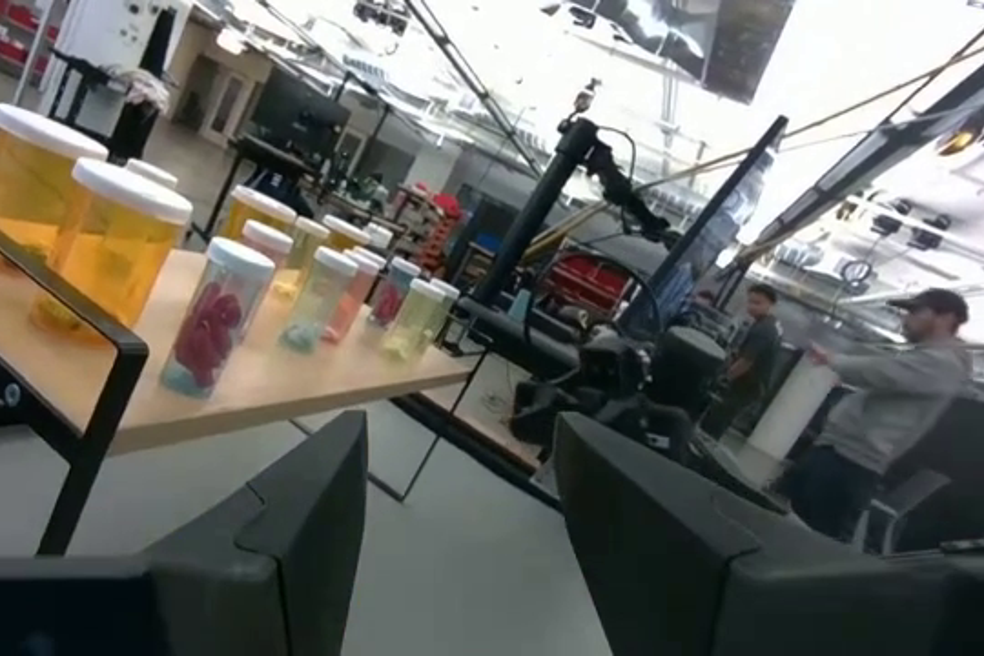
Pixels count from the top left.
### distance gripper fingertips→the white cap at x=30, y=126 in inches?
around 9.7 inches

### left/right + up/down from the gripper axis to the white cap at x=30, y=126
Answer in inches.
left 6.8 inches; up 2.1 inches

